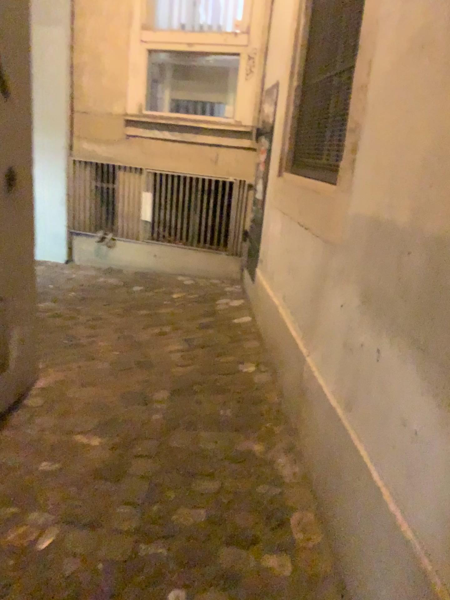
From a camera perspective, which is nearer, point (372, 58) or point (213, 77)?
point (372, 58)

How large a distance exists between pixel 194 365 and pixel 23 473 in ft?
3.37

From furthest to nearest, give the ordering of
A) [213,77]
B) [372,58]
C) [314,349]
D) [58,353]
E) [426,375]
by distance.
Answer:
[213,77], [58,353], [314,349], [372,58], [426,375]

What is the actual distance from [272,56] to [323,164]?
60.7 inches

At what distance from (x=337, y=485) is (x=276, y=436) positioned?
0.58 metres

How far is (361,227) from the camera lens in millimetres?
1367

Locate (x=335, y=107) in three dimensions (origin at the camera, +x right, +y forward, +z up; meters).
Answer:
(0.43, 1.91, 0.72)

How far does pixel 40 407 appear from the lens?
1992 millimetres

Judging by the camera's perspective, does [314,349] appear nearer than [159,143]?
Yes

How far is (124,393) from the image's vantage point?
7.14 ft

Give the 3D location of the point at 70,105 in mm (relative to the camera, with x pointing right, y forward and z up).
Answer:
(-1240, 3977, 1515)

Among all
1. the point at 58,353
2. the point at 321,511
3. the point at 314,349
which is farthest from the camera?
the point at 58,353

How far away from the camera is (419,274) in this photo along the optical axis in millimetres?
1053

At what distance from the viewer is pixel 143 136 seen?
3.87 m

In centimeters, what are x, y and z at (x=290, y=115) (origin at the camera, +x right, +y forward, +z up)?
(36, 264, 96)

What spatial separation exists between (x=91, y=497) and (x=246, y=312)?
1.82 m

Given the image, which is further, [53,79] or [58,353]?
[53,79]

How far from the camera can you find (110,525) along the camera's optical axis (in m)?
1.48

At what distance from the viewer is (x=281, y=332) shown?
86.2 inches

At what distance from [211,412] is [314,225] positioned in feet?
2.92

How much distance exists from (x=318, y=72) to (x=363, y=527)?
1.90 m

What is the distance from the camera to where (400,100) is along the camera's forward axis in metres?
1.17

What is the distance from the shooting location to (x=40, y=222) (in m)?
4.40
